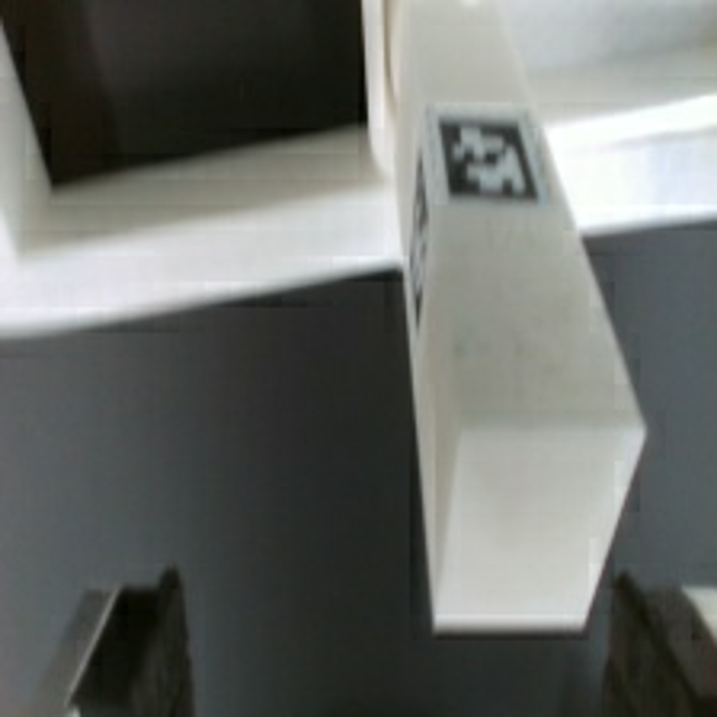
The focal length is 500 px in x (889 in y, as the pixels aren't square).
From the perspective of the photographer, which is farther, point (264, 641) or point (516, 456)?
point (264, 641)

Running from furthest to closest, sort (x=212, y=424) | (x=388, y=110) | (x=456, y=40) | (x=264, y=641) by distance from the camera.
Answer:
(x=264, y=641)
(x=212, y=424)
(x=388, y=110)
(x=456, y=40)

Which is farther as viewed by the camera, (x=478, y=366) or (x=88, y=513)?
(x=88, y=513)

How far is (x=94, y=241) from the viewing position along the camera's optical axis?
201mm

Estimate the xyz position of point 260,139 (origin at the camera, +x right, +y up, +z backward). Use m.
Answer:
(-0.044, 0.052, -0.218)

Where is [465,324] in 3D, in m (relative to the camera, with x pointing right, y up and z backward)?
(0.019, 0.003, -0.092)

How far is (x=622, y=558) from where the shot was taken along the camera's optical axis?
1.081 ft

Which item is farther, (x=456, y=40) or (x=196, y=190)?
(x=196, y=190)

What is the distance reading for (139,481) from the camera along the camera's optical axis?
29.3cm

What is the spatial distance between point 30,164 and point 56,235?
2.4 cm

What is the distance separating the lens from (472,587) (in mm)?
94

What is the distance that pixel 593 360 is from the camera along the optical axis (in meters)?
0.09

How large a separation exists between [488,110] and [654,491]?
9.61 inches

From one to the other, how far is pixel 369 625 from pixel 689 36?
262 millimetres

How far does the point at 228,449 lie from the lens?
0.939 feet

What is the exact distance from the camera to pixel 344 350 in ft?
0.86

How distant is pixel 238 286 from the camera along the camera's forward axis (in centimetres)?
20.9

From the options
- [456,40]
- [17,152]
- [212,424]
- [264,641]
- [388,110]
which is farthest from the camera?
[264,641]

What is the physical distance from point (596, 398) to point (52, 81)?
218 millimetres

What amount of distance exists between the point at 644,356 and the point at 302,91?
0.19 meters

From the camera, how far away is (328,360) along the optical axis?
264 mm

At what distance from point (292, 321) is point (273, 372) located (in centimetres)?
2.2

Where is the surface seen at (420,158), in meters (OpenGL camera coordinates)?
(0.014, 0.026, -0.121)
